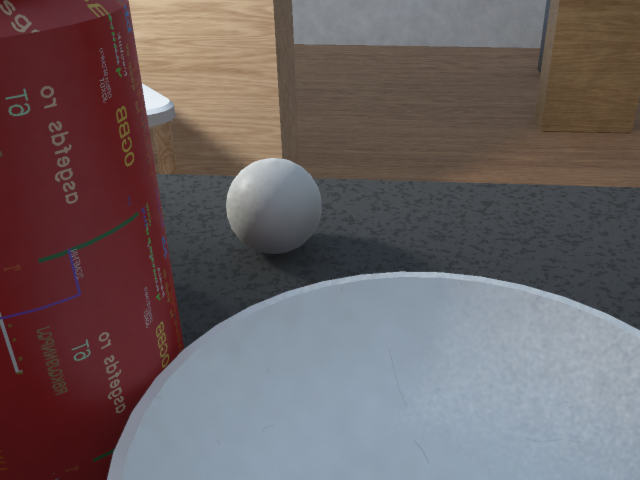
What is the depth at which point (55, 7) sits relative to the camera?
4.49 inches

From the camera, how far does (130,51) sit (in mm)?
134

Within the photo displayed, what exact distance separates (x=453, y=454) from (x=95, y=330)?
92 mm

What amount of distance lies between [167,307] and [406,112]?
2316 mm

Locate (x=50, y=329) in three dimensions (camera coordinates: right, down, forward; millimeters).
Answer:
(-54, 18, 131)

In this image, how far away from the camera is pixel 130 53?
0.134m

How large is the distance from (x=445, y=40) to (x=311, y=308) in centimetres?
334.5

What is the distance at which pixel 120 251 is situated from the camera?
0.137m

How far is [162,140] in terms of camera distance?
100.8cm

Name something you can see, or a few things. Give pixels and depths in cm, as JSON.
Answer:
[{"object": "ball", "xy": [273, 205], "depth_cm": 23.9}]

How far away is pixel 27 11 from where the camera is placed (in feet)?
0.361

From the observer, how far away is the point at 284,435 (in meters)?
0.168

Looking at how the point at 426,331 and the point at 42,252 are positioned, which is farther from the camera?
the point at 426,331

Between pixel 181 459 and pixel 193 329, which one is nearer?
pixel 181 459

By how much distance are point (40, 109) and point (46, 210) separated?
0.019m

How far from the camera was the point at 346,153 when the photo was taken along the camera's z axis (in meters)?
2.052

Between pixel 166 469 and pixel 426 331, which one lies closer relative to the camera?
pixel 166 469

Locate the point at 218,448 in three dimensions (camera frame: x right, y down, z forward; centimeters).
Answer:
(-2.4, 5.0, 15.7)
